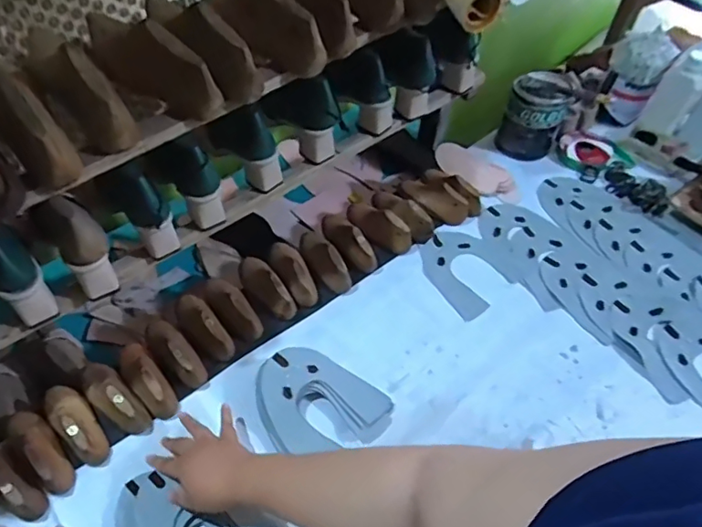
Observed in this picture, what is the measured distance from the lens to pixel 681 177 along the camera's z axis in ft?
3.42

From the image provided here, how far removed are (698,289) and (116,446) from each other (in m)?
0.93

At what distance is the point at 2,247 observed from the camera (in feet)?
2.02

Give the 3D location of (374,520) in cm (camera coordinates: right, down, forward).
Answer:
(2.0, 22.4, 44.6)

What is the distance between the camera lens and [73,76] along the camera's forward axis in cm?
58.2

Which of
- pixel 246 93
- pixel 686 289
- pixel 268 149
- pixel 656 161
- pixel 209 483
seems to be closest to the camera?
pixel 209 483

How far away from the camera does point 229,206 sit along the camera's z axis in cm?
88.5

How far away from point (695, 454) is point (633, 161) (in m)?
0.91

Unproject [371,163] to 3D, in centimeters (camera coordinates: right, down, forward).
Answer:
(4.6, -22.9, 127.3)

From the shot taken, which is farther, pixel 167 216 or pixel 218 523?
pixel 167 216

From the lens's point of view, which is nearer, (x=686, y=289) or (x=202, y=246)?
(x=686, y=289)

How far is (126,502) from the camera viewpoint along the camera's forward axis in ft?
2.06

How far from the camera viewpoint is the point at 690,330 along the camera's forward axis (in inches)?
33.25

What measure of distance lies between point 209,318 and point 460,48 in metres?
0.62

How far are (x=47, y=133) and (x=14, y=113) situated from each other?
0.05m

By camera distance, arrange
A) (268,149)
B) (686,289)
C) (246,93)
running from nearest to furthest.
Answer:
(246,93)
(268,149)
(686,289)

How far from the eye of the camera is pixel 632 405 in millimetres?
771

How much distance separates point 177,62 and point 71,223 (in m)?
0.23

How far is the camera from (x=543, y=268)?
3.010 ft

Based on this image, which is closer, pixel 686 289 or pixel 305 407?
pixel 305 407

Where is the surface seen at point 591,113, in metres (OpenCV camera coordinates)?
(0.474, -0.292, 1.115)

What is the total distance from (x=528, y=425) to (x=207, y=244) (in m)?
0.71

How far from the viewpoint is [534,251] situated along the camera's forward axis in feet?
3.08
